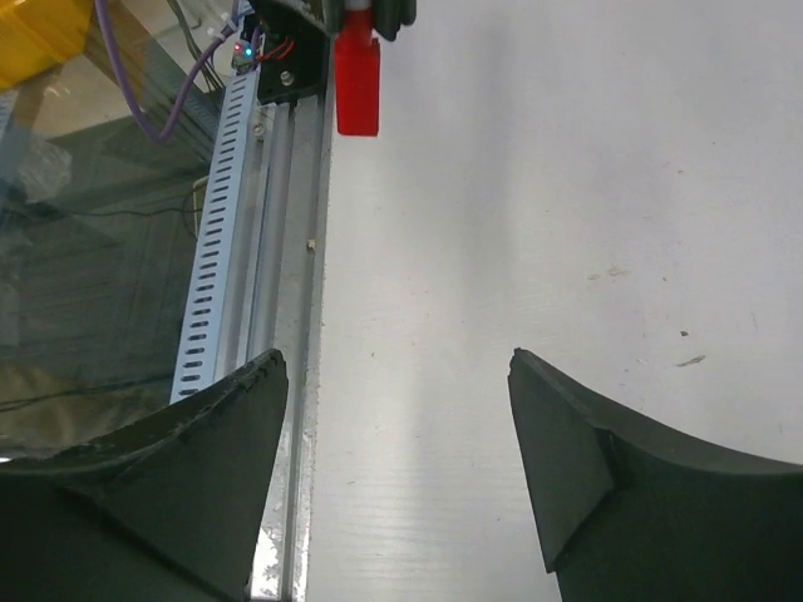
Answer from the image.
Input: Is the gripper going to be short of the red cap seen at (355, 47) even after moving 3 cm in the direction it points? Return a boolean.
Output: True
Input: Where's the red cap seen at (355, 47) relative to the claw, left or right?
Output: Left
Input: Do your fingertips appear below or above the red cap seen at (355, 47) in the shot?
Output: Below
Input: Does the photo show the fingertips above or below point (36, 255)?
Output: Below
